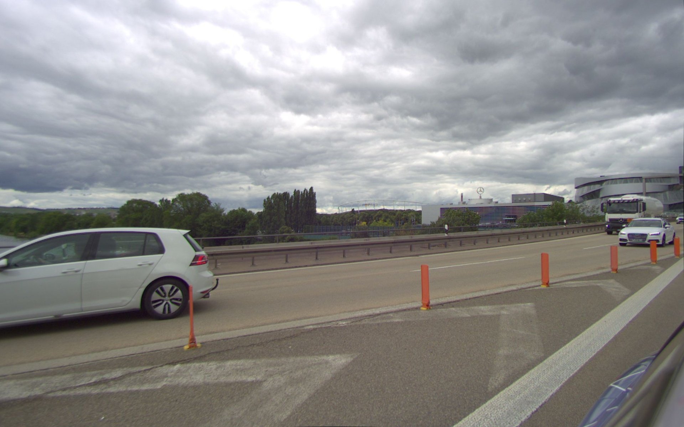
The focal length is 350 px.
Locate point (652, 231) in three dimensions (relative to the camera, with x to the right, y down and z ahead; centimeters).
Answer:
(1538, 102, 1728)

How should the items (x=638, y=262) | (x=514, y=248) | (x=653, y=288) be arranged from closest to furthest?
(x=653, y=288) < (x=638, y=262) < (x=514, y=248)

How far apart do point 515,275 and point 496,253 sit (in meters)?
7.09

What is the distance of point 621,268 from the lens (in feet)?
31.3

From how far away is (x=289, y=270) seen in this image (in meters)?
11.9

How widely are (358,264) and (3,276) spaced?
9.88m

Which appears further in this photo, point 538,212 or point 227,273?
point 538,212

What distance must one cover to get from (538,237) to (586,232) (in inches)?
365

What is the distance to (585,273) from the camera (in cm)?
876

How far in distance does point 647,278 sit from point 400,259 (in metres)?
7.52

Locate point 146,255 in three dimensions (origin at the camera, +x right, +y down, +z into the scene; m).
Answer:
(-2.96, 0.69, 5.47)

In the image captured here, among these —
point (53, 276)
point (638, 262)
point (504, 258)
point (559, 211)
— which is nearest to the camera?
point (53, 276)

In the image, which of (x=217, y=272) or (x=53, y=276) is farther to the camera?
(x=217, y=272)

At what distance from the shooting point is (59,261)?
196 inches

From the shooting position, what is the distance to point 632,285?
7.32 metres

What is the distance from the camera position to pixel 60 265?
195 inches

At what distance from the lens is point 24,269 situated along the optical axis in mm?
4793

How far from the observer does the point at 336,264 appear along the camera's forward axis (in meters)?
13.0

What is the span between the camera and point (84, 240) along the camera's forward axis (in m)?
5.30

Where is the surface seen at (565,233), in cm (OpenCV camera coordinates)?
(1809, 184, 2800)

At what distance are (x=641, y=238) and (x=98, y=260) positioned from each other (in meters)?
22.4

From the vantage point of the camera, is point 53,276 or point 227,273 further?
point 227,273

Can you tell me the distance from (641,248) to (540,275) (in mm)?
11247
